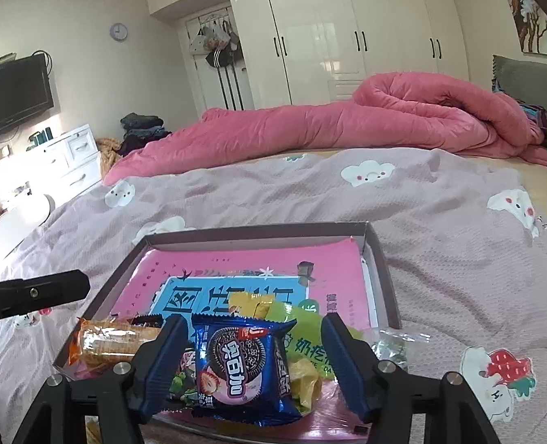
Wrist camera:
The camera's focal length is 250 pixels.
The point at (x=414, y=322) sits 181 millimeters from the camera.
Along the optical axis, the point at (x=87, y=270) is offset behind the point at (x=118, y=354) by 160 millimeters.
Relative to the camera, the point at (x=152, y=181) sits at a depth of 543 millimeters.
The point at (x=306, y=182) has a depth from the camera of 409 millimeters.
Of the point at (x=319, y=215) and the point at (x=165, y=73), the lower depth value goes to the point at (x=319, y=215).
